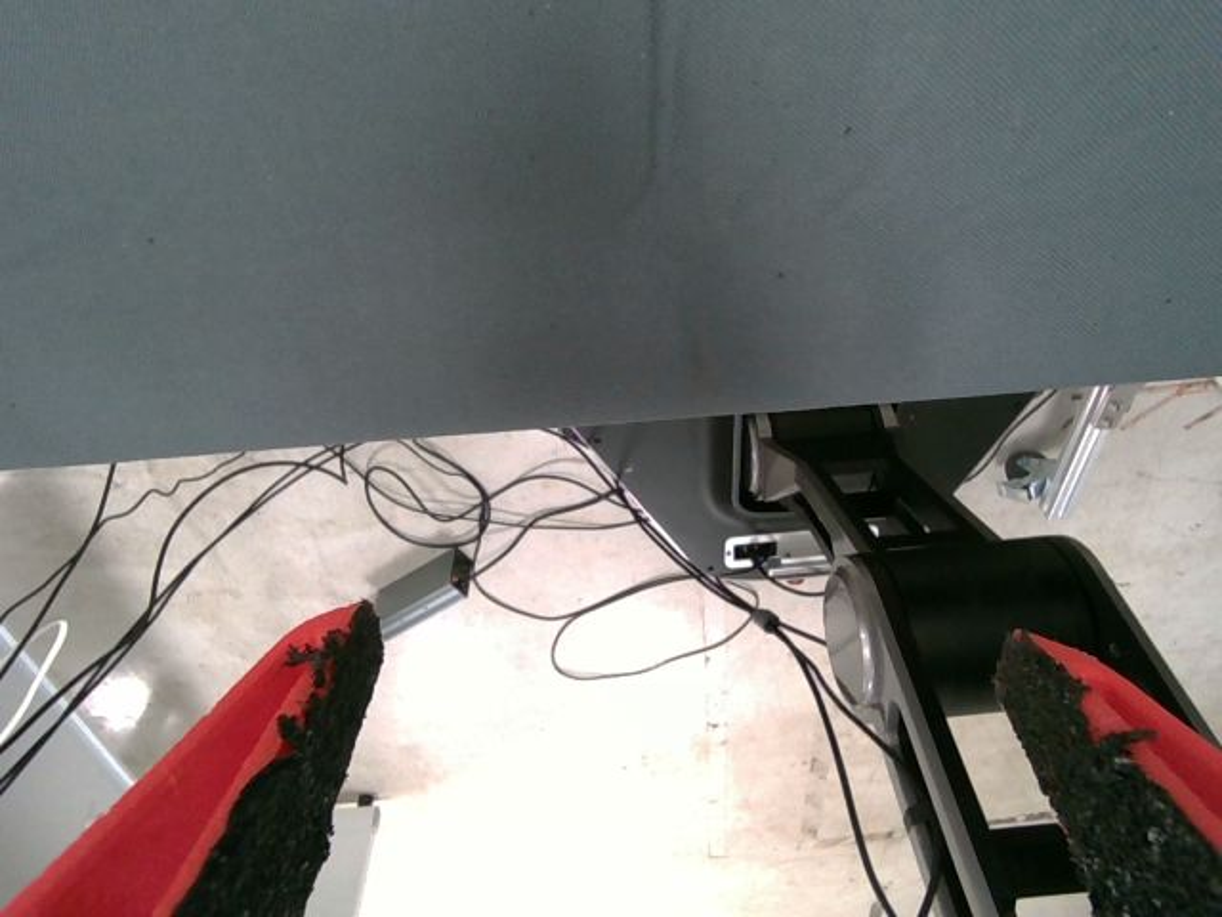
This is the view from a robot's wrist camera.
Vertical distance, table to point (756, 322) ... 0 inches.
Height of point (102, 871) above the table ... 6 inches.
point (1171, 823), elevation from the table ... 6 inches.
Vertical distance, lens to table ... 7 inches.
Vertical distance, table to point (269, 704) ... 5 inches.
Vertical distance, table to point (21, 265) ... 0 inches.
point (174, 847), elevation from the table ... 6 inches.
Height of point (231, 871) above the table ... 6 inches.
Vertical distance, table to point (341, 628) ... 5 inches.
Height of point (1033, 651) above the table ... 5 inches.
